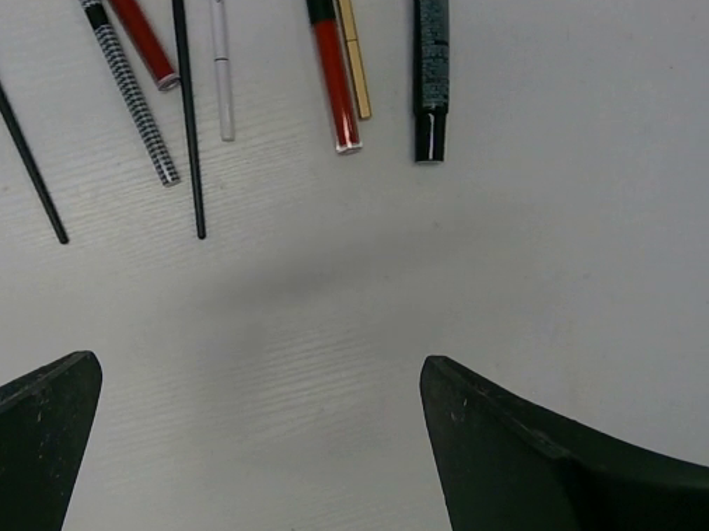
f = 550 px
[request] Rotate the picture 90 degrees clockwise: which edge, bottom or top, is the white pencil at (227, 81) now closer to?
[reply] Top
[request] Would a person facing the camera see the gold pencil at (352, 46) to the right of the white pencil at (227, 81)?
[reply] No
